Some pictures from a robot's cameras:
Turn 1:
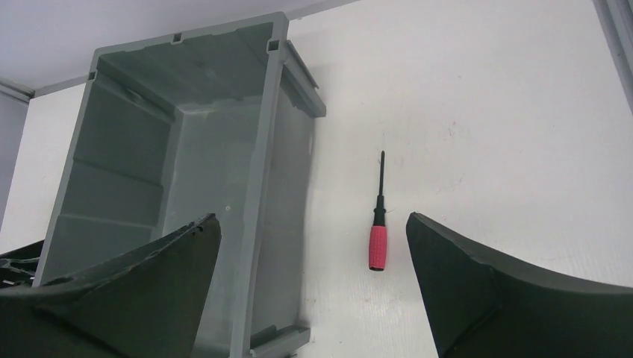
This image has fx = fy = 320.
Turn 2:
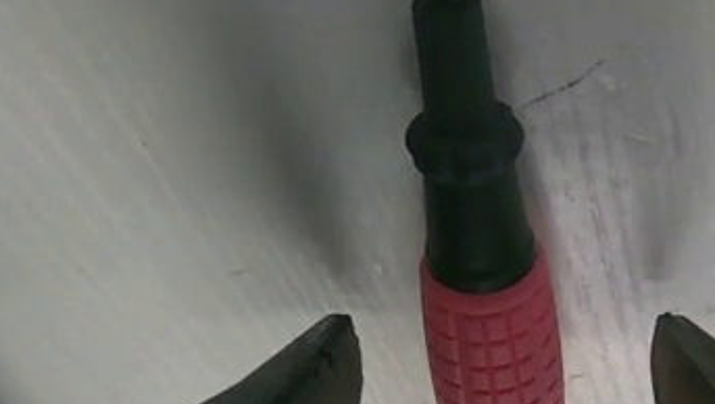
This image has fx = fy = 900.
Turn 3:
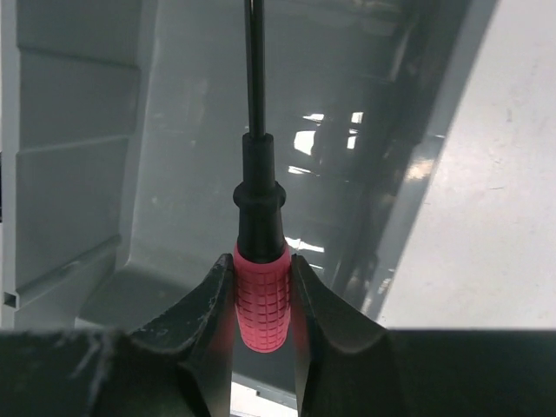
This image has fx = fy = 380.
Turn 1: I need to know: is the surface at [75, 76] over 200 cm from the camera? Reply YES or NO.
NO

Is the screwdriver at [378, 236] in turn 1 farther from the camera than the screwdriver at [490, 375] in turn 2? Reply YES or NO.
YES

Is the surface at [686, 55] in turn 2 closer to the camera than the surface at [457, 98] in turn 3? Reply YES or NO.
YES

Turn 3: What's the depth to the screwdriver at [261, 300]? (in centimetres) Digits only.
13.3

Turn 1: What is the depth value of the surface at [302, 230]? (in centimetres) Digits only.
44.7

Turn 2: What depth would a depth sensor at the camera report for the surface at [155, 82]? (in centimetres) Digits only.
13.4

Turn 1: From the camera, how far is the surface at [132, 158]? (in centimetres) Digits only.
48.3

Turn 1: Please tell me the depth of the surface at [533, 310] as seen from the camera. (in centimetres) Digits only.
6.3

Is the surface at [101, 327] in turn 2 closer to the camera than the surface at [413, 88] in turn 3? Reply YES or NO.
YES

